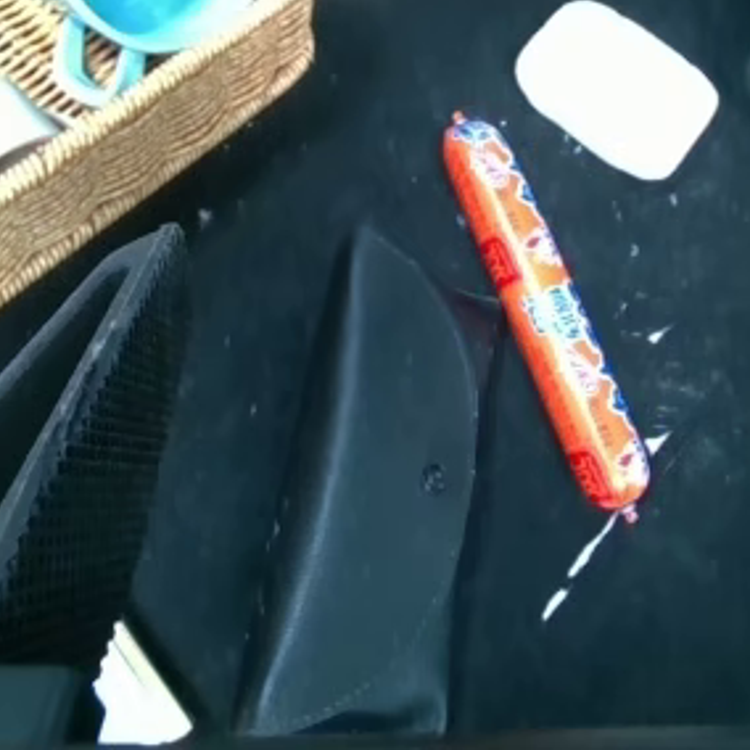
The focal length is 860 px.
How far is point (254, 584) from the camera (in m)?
0.295
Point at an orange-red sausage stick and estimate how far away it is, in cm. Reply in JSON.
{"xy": [603, 447], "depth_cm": 31.0}
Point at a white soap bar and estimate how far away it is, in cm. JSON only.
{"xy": [608, 80], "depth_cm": 38.9}
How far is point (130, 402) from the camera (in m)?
0.092
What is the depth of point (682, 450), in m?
0.342
